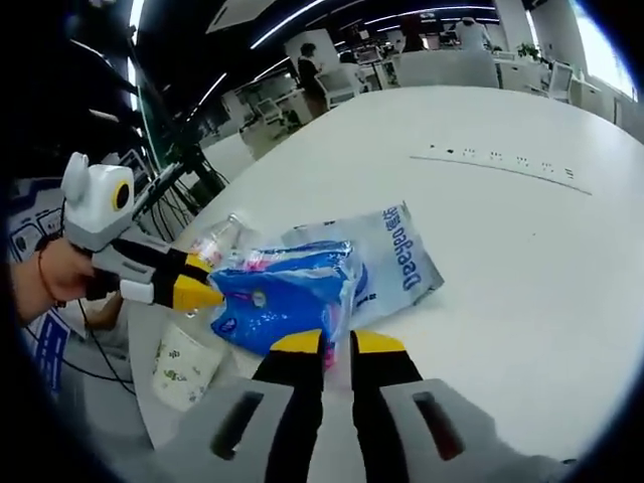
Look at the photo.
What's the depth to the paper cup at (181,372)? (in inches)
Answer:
4.5 inches
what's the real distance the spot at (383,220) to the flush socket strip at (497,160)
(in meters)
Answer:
0.199 meters
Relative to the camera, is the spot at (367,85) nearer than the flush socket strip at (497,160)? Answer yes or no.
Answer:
no
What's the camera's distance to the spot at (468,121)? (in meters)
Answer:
0.317 meters
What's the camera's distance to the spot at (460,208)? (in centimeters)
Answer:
18.9 centimeters
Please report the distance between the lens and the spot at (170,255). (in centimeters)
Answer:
16.3 centimeters
